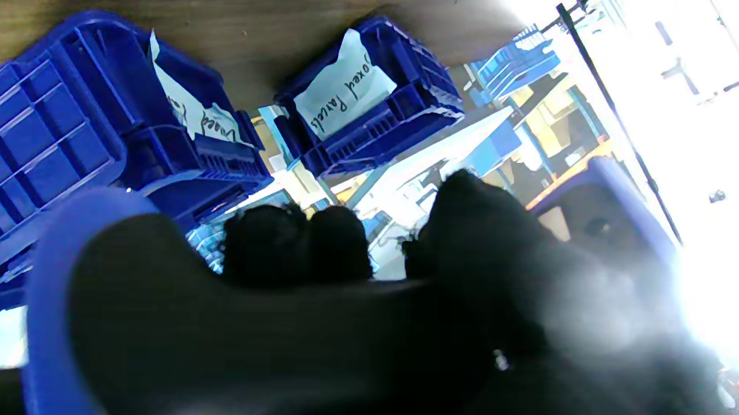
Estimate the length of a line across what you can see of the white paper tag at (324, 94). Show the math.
True span ≈ 12.2 cm
Opposite edges: (300, 113), (370, 61)
Apparent span = sqrt((370 - 300)^2 + (113 - 61)^2) = 87 px
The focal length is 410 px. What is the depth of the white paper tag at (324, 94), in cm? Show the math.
Distance = focal length * true span / apparent span = 410 * 12.2 / 87 = 57.5 cm
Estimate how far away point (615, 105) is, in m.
1.068
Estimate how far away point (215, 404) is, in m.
0.066
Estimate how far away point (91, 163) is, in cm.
26.5
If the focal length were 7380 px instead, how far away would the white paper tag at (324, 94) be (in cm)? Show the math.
Distance = focal length * true span / apparent span = 7380 * 12.2 / 87 = 1034.9 cm
